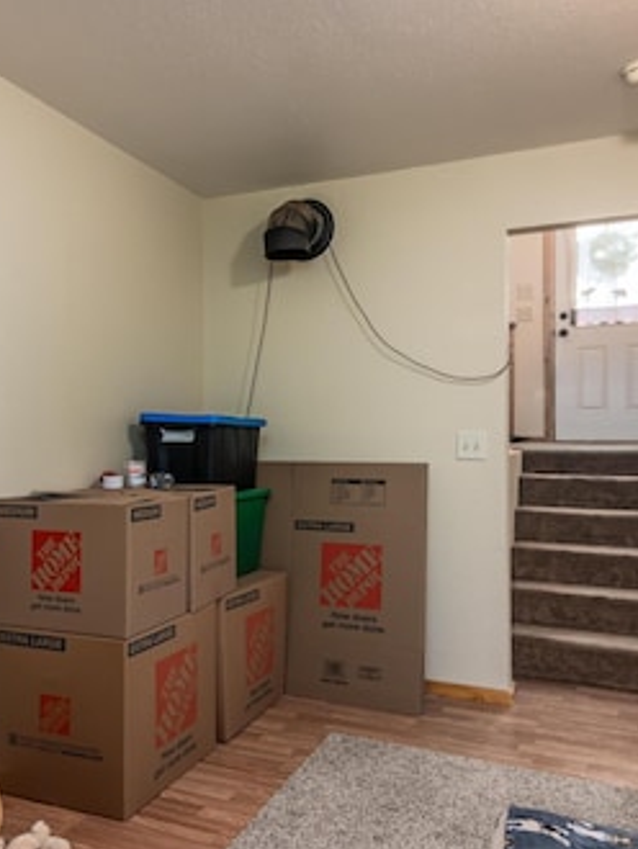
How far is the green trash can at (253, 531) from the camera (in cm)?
301.2
